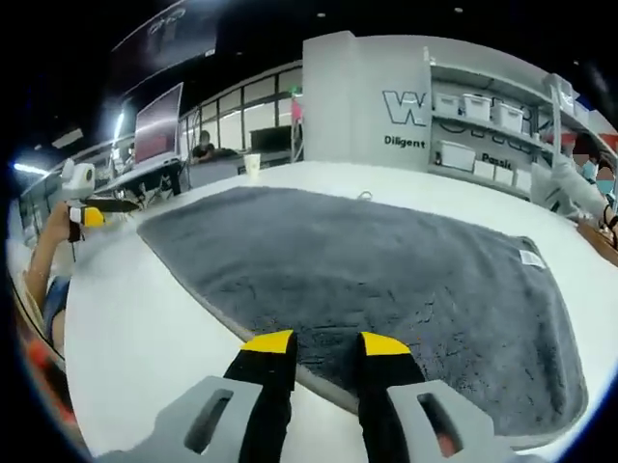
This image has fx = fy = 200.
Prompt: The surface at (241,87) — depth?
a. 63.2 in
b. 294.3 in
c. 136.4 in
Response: c

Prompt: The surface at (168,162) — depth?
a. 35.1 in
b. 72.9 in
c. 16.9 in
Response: c

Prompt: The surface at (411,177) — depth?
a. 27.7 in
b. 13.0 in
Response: a

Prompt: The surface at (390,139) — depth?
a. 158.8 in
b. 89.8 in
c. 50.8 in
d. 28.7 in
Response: b

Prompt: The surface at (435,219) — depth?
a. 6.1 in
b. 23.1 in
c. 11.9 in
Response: c

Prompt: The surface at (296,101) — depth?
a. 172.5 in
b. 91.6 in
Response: b

